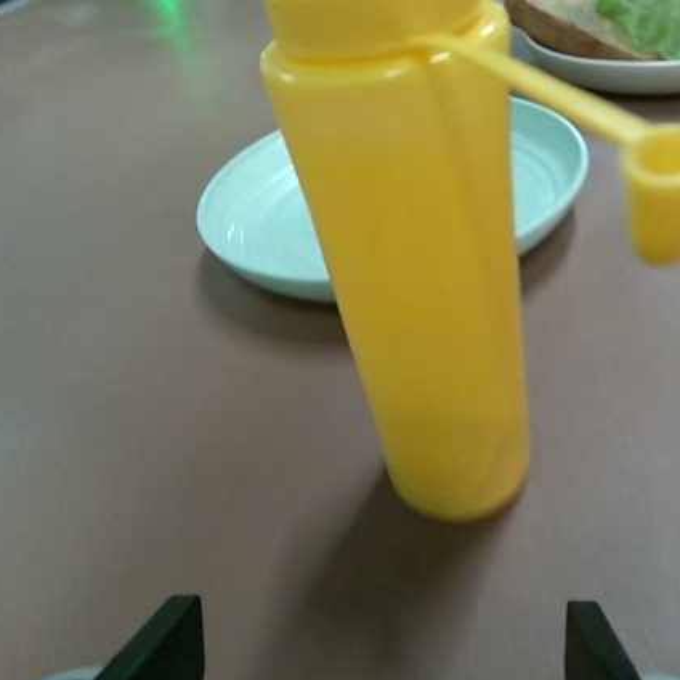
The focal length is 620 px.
**What forward advance puts the fingertips level with the plate at x=254, y=212? (Unit: centimeters) Leave out the unit.**
18.8

**What's the straight-line gap from fingertip to the yellow bottle at x=392, y=124? (Unit: centimeters) Leave out the unit.**
12.0

**Is the target, the plate at x=254, y=212, left or right of where the fingers are?**
left

**How much higher or lower than the tool line is the plate at x=254, y=212, as seen by the wrist camera? (Unit: centimeters) Leave out the unit. Positive means up.**
13.4

